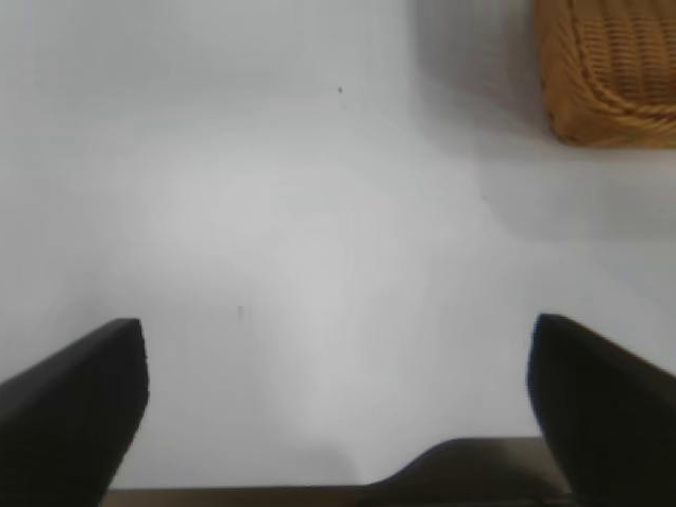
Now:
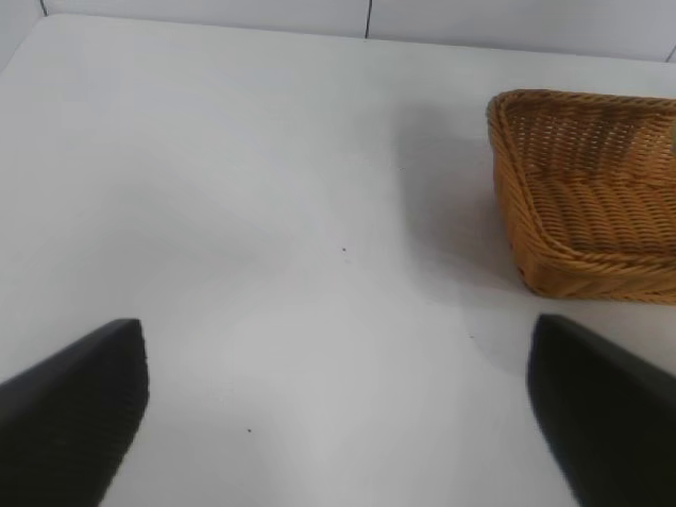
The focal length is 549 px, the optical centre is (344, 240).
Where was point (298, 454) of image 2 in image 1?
[295, 330]
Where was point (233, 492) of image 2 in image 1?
[229, 372]
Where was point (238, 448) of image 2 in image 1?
[231, 325]
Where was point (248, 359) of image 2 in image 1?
[235, 228]
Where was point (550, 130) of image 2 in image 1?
out of view
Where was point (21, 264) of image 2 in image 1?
out of view
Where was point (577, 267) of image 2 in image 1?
[627, 123]
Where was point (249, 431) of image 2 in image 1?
[242, 308]
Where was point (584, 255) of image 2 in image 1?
[637, 108]
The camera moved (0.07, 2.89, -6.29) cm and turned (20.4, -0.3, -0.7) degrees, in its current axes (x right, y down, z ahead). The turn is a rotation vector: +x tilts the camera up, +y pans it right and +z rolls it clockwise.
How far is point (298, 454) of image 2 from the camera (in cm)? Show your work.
Same point in image 1: (295, 330)
Lens distortion: small
Without the rotation = (295, 330) rotated by (-20.4, 0.3, 0.7) degrees = (289, 552)
Shift in y = 552 - 454 = 98 px
Pixels from centre = 552 - 240 = 312 px
Depth = (focal length * move down - pixels from centre * move ahead) / shift = (549 * 2.89 - 312 * (-6.29)) / 98 = (1586.61 - (-1962.48)) / 98 = 3549.09 / 98 = 36.2 cm
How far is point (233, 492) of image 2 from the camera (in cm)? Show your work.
Same point in image 1: (229, 372)
Lens distortion: small
Without the rotation = (229, 372) rotated by (-20.4, 0.3, 0.7) degrees = (209, 607)
Shift in y = 607 - 492 = 115 px
Pixels from centre = 607 - 240 = 367 px
Depth = (focal length * move down - pixels from centre * move ahead) / shift = (549 * 2.89 - 367 * (-6.29)) / 115 = (1586.61 - (-2308.43)) / 115 = 3895.04 / 115 = 33.9 cm
